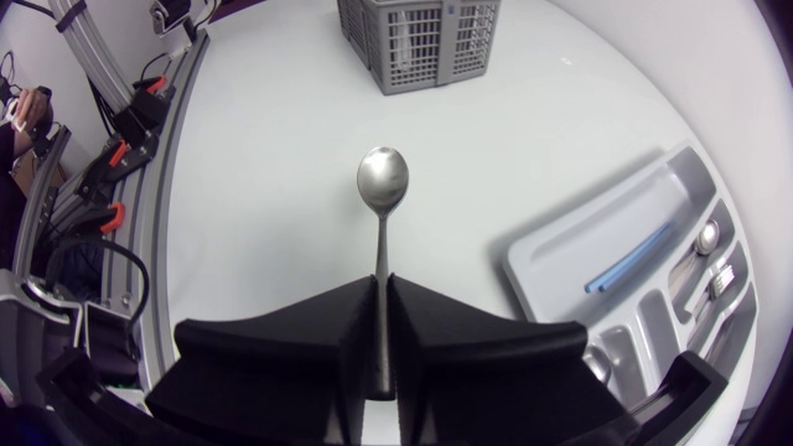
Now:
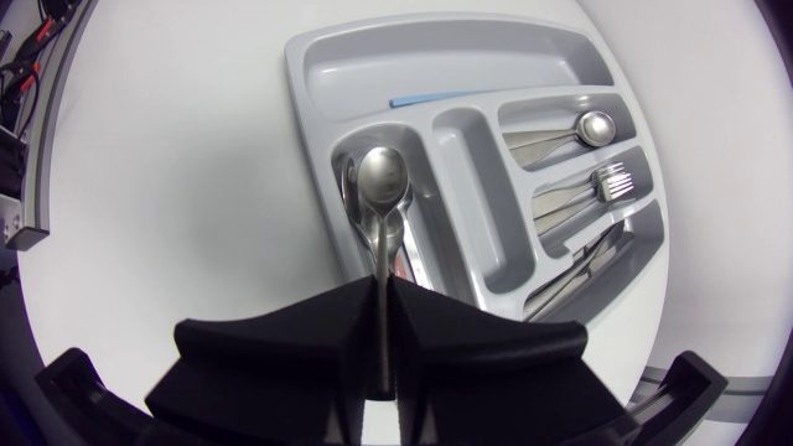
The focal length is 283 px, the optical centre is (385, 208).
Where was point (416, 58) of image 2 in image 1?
[592, 232]
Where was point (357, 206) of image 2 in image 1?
hidden
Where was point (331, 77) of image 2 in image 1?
[536, 273]
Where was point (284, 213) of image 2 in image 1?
hidden
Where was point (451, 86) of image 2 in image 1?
[619, 252]
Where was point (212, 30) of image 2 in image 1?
hidden
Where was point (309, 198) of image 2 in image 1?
hidden
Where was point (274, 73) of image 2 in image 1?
[481, 276]
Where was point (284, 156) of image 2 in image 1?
hidden
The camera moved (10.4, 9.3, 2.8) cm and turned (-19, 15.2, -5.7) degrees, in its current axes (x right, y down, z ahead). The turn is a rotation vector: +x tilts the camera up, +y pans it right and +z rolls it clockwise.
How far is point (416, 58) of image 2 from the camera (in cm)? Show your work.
Match in image 1: (592, 232)
Lens distortion: too large to triangulate
Depth by eye ~ 22.3 cm
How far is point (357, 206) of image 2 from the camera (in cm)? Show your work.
Match in image 1: hidden, so can't triangulate
Depth by eye ~ 16.2 cm
